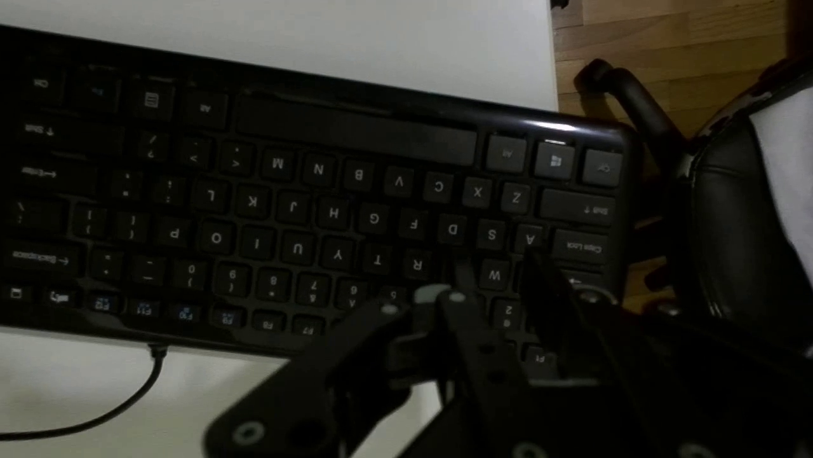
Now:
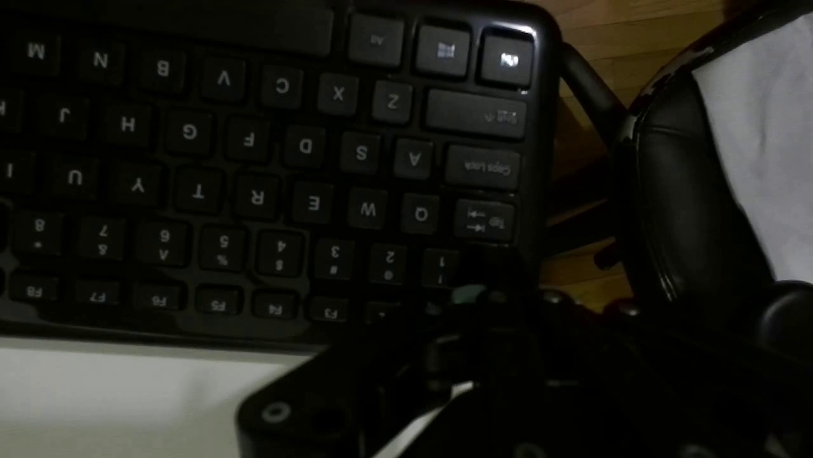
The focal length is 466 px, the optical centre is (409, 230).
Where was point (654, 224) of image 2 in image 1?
[706, 256]
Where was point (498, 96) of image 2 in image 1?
[594, 193]
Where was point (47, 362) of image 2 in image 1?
[257, 370]
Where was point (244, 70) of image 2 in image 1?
[413, 176]
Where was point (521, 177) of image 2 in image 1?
[608, 253]
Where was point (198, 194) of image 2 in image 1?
[377, 262]
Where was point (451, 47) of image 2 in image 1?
[560, 158]
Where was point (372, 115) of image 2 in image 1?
[500, 207]
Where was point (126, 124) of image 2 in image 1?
[332, 213]
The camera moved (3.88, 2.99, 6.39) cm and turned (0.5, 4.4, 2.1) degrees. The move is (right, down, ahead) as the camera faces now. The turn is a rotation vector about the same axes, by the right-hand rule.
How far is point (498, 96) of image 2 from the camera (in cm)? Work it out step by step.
Same point in image 1: (594, 193)
Lens distortion: small
With the camera's turn undone = (594, 193) rotated by (-0.5, -4.4, -2.1) degrees = (552, 192)
Shift in y = 192 - 96 = 96 px
Pixels from centre = 192 - 230 = -38 px
Depth = (focal length * move down - pixels from centre * move ahead) / shift = (466 * 2.99 - (-38) * 6.39) / 96 = (1393.34 - (-242.82)) / 96 = 1636.16 / 96 = 17.0 cm
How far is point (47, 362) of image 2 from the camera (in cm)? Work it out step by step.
Same point in image 1: (257, 370)
Lens distortion: small
With the camera's turn undone = (257, 370) rotated by (-0.5, -4.4, -2.1) degrees = (221, 385)
Shift in x = 221 - 47 = 174 px
Pixels from centre = 221 - 409 = -188 px
Depth = (focal length * move right - pixels from centre * move ahead) / shift = (466 * 3.88 - (-188) * 6.39) / 174 = (1808.08 - (-1201.32)) / 174 = 3009.4 / 174 = 17.3 cm
